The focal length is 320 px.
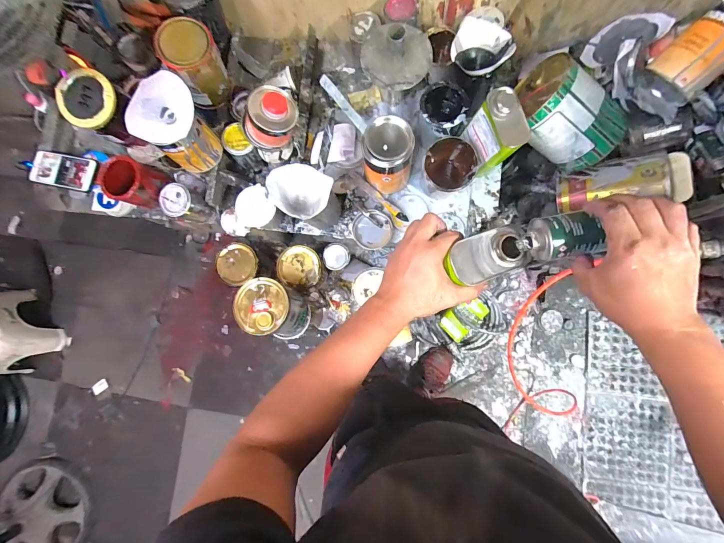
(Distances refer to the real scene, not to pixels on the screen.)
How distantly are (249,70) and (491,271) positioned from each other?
82.2 cm

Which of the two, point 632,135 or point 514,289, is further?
point 514,289

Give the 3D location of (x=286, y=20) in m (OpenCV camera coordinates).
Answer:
(-0.196, -0.654, 0.845)

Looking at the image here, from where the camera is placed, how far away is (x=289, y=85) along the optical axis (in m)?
0.770

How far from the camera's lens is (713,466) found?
11.11 inches

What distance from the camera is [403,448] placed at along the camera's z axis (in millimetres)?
369

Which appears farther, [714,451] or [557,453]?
[557,453]

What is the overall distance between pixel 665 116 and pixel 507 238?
58.8 cm

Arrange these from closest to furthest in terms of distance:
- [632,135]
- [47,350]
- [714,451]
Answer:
[714,451]
[632,135]
[47,350]

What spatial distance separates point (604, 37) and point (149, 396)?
199.8cm

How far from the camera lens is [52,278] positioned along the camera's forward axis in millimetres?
1594

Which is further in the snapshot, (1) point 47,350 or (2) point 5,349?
(1) point 47,350

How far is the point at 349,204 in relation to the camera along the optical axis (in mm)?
813

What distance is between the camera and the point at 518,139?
61.1 centimetres

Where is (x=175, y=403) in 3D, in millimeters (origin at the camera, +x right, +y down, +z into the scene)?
(-836, 591, 1455)

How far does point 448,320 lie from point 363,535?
1097 mm

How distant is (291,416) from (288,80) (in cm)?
75.1

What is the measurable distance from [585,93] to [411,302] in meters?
0.631

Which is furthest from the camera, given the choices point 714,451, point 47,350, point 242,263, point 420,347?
point 47,350

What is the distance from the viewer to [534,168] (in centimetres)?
92.8

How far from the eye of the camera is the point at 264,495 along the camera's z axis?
26.9cm

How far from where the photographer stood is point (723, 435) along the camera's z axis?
276mm

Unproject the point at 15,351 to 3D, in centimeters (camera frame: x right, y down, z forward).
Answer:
(-144.4, 33.4, 135.0)
